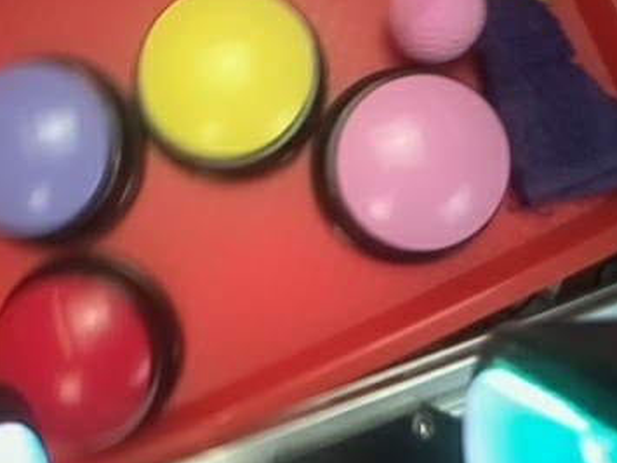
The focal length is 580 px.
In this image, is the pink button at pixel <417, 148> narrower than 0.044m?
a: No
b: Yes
a
